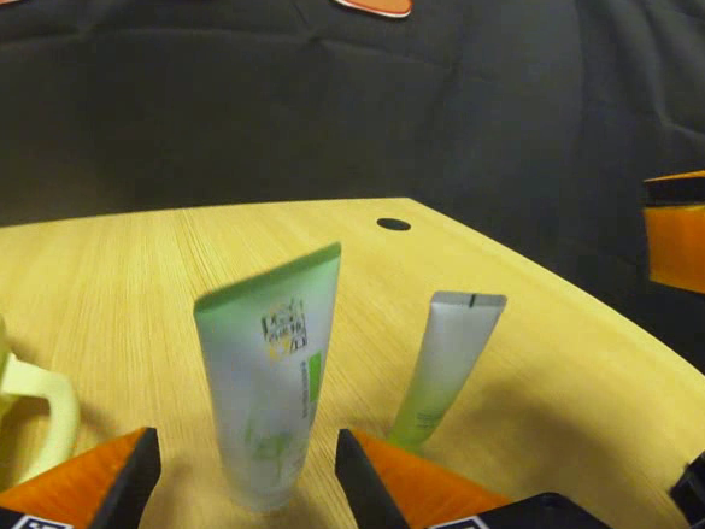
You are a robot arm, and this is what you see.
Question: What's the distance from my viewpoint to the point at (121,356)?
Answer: Depth: 0.251 metres.

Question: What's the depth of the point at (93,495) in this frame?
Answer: Around 0.070 metres.

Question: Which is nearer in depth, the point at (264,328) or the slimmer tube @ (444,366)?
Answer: The point at (264,328), I think.

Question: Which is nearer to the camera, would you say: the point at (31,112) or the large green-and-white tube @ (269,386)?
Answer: Looks like the large green-and-white tube @ (269,386).

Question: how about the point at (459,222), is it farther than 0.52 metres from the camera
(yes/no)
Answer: yes

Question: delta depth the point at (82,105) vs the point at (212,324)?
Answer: 0.288 metres, approximately.

